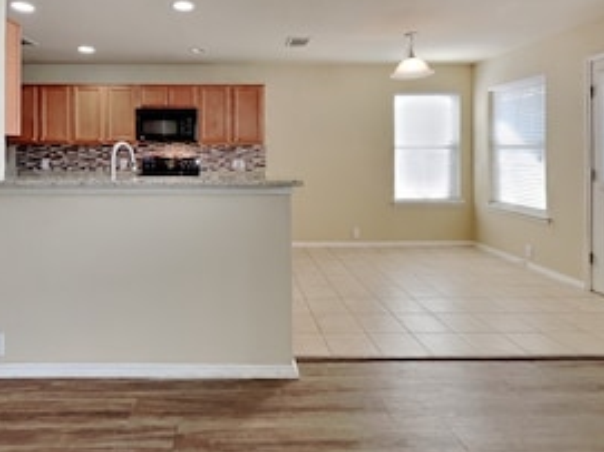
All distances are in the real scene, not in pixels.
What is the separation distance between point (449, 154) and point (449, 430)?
518 centimetres

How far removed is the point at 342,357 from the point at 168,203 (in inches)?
55.0

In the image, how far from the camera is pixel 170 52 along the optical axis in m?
5.62

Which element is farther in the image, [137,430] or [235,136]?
[235,136]

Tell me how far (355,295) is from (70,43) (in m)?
3.74

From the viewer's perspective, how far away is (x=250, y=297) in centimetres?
295

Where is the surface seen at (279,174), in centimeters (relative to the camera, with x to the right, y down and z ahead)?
(-35, -71, 684)

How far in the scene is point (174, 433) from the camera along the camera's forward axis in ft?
7.80

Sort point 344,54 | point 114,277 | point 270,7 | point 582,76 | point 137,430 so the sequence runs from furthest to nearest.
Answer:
point 344,54 > point 582,76 > point 270,7 > point 114,277 > point 137,430

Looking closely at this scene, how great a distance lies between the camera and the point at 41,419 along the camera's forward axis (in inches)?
94.8

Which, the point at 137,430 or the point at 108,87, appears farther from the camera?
the point at 108,87

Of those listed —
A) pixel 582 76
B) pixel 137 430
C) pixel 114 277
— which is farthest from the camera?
pixel 582 76

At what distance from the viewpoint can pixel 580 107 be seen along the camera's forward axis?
502 cm

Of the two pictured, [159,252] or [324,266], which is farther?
[324,266]

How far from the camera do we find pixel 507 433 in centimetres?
257

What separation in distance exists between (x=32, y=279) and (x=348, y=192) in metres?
4.77

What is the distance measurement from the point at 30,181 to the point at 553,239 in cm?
486

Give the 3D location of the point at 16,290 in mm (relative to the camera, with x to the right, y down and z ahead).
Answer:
(-1561, 337, 2749)

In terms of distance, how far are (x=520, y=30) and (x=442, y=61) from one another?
70.2 inches

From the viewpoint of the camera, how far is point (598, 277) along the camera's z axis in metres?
4.96

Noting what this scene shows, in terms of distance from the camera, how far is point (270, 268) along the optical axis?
294 centimetres

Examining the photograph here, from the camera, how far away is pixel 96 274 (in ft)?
9.24

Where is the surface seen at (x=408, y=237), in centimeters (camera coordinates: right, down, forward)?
(132, 8, 723)
